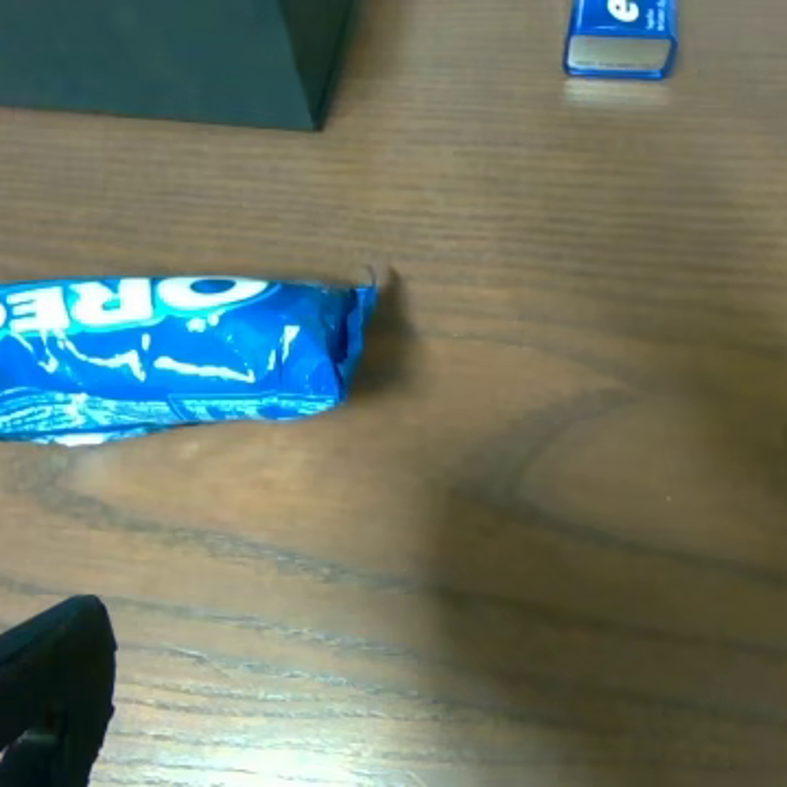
### Camera's-eye view: which sideways move, left or right, would risk hitting the small blue packet at (619, 44)?
Right

### In image pixel coordinates, with x growing rightward, does the small blue packet at (619, 44) have a larger x value than the blue snack packet at (75, 361)?
Yes

